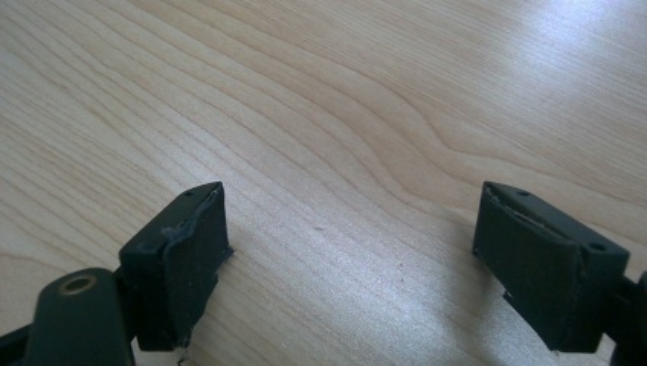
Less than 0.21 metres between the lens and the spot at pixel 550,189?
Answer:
Yes
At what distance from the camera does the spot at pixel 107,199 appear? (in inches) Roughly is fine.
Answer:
~4 inches
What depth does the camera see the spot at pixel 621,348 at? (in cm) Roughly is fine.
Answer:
~6 centimetres
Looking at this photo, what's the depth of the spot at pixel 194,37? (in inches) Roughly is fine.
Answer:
~6 inches
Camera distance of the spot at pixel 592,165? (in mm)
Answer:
~119 millimetres
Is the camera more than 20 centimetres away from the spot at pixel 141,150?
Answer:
No
